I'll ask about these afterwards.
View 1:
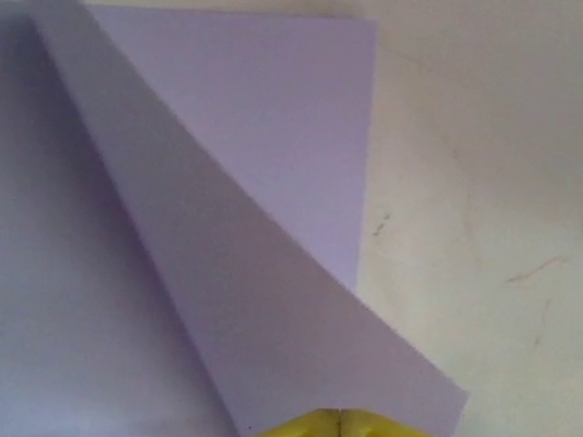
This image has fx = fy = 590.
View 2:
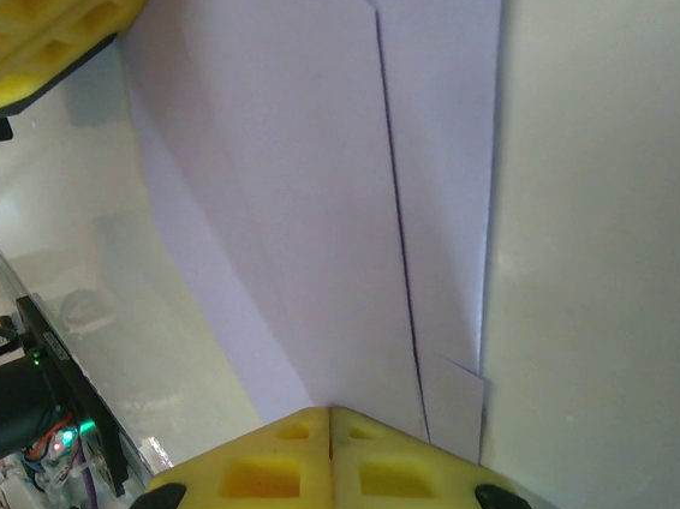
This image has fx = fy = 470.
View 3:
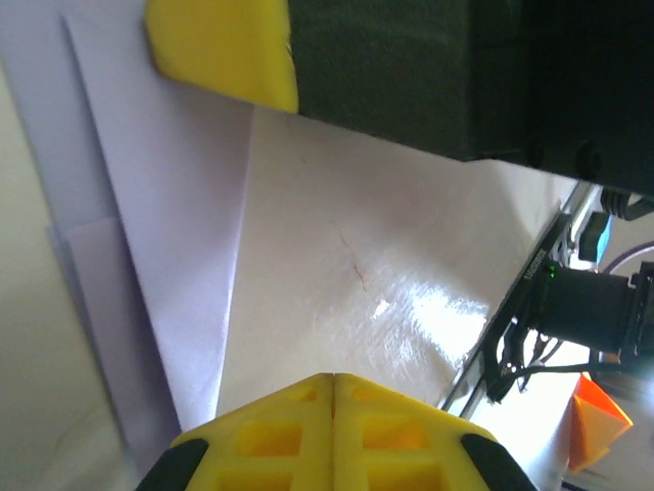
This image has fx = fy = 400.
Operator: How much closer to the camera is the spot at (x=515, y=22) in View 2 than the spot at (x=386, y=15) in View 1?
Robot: 0.091 metres.
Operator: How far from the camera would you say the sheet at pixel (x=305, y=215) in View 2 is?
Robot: 0.082 metres.
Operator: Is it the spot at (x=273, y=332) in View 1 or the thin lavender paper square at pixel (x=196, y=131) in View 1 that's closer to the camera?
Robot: The thin lavender paper square at pixel (x=196, y=131) in View 1.
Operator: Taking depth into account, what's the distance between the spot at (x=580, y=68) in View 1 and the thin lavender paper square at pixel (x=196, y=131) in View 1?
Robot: 0.149 metres.
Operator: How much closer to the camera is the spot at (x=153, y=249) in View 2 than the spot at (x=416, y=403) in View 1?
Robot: 0.047 metres.
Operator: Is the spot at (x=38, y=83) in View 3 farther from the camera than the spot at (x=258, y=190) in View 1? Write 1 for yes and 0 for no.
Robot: 0
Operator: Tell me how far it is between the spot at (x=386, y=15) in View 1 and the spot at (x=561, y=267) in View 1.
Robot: 0.140 metres.
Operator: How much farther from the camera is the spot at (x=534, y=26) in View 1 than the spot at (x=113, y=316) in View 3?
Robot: 0.085 metres.
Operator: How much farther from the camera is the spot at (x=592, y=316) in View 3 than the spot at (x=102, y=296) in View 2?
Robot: 0.094 metres.
